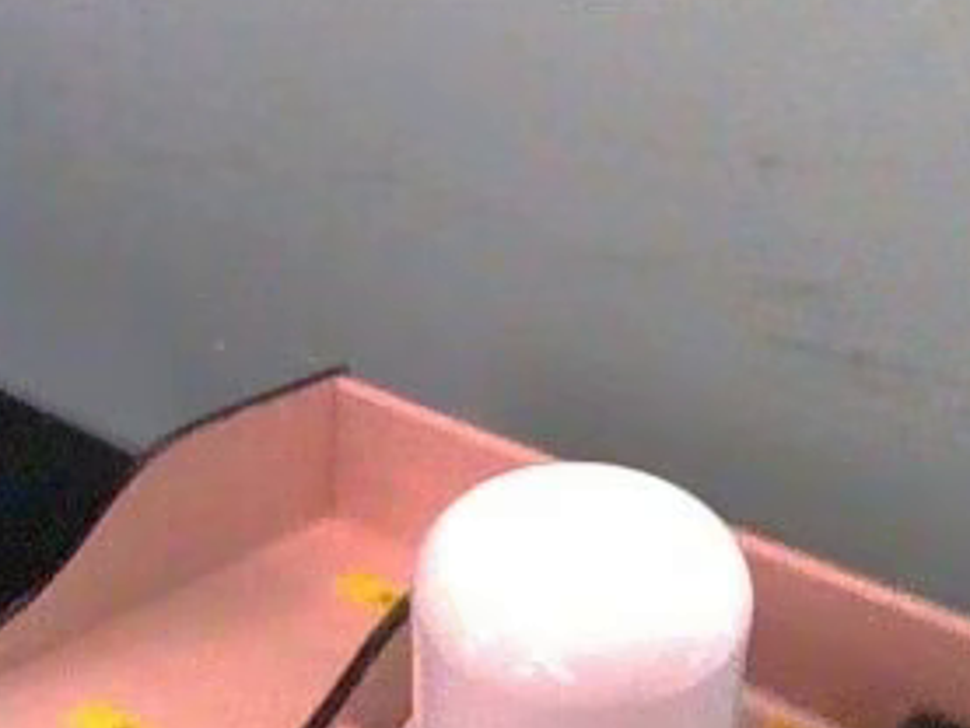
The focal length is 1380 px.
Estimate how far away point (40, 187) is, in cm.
71.6
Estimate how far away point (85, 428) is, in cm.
75.5
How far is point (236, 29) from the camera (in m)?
0.59
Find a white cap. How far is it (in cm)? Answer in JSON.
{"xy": [586, 596], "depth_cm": 12.3}
